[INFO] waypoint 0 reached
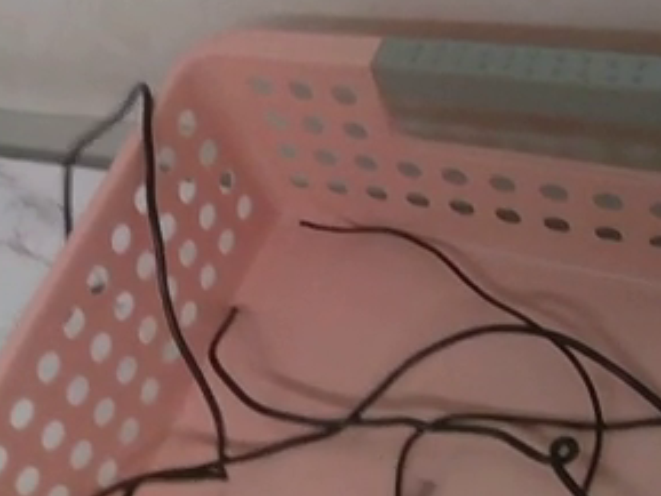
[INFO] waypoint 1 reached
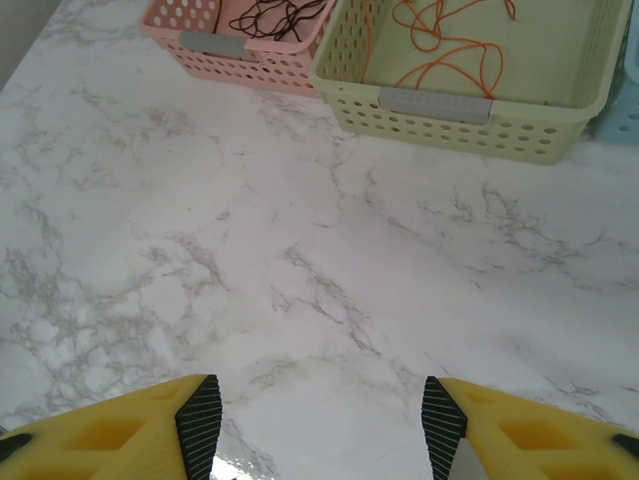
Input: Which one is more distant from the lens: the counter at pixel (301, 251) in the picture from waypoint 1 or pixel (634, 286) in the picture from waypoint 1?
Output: counter at pixel (301, 251) in the picture from waypoint 1
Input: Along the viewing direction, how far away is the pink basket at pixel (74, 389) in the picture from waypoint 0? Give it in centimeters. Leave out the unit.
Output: 25.8
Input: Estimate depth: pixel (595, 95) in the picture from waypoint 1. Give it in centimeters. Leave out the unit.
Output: 25.4
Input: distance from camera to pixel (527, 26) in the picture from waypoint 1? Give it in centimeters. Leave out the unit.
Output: 36.6
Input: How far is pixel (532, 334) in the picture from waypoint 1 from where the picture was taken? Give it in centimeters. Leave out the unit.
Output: 28.7
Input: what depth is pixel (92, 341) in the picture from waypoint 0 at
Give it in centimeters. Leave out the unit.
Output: 26.0
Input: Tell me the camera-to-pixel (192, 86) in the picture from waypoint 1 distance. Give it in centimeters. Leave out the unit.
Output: 47.2
